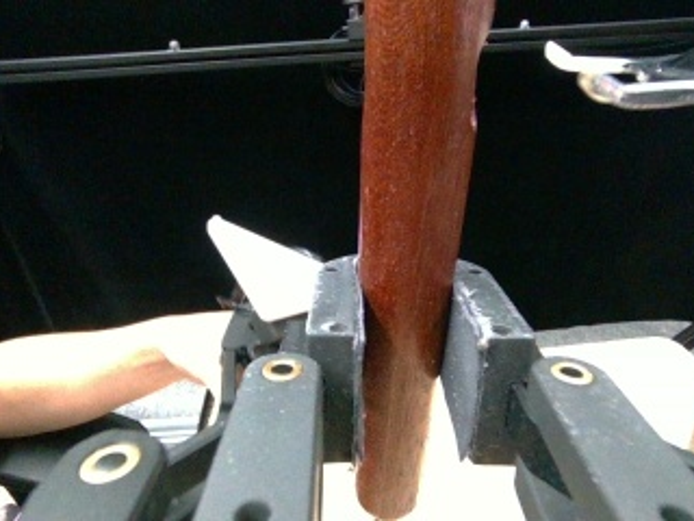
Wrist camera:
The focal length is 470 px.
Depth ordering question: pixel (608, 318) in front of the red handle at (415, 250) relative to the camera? No.
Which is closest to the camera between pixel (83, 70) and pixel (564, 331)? pixel (83, 70)
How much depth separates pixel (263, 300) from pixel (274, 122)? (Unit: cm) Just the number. 77.4
